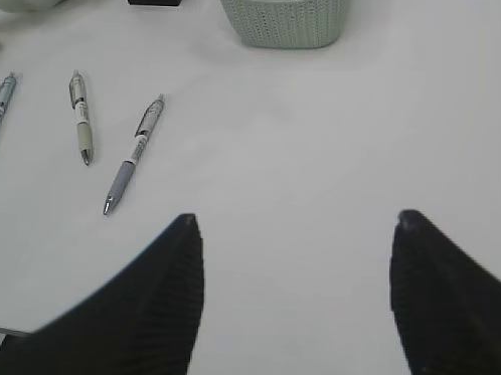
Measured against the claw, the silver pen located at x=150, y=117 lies left.
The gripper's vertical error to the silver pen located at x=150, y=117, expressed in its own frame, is 5.3 inches down.
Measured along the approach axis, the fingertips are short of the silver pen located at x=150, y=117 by 14.8 inches.
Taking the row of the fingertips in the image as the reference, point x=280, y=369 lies below it.
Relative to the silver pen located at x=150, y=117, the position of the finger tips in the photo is lower.
